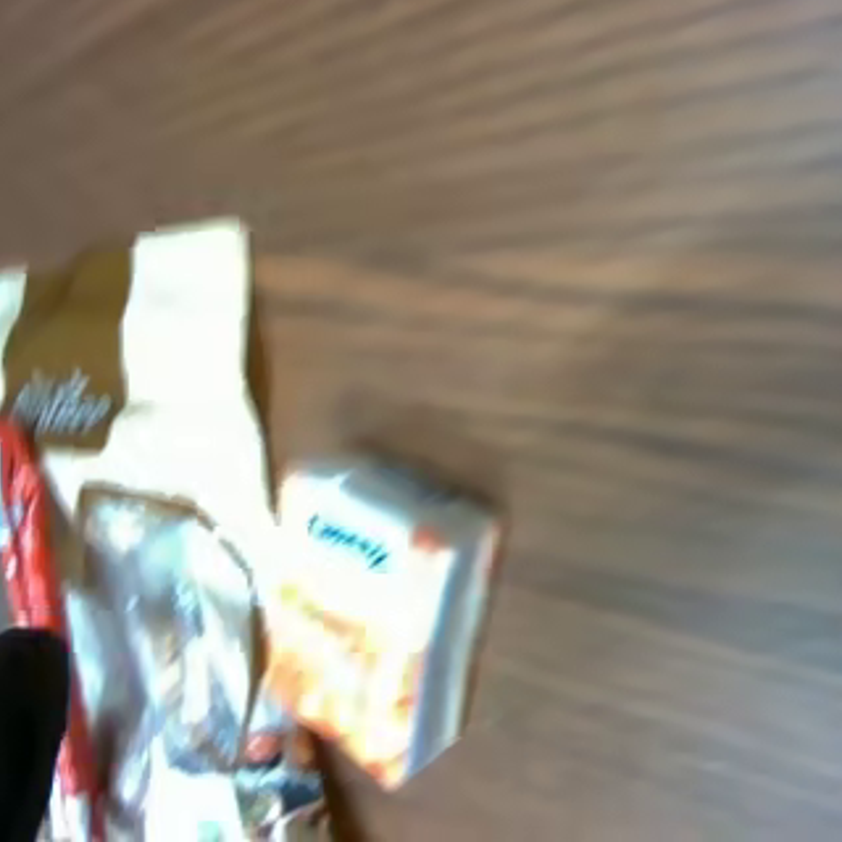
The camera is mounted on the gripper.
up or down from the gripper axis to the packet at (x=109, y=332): Down.
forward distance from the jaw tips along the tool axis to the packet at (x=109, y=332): 6 inches.
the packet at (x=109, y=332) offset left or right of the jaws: Left 4 inches.
